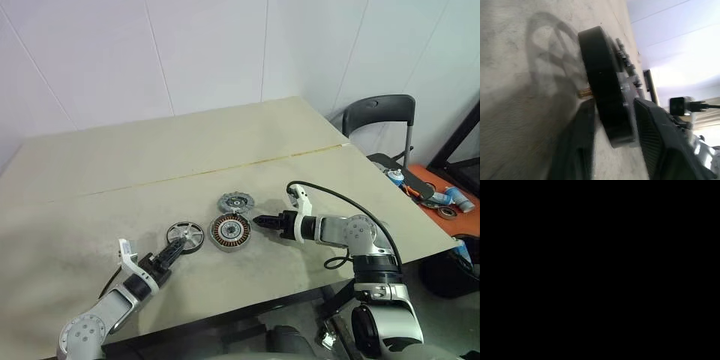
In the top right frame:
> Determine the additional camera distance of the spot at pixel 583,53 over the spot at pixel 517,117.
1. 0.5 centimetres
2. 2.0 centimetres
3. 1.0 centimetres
2
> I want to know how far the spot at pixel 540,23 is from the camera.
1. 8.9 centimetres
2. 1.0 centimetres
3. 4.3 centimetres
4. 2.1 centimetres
1
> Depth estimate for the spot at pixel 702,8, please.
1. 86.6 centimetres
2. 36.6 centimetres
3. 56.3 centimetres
1
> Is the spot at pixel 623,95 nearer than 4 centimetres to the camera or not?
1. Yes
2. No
2
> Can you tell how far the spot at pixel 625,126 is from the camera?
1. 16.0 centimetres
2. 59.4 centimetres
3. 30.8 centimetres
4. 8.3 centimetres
4
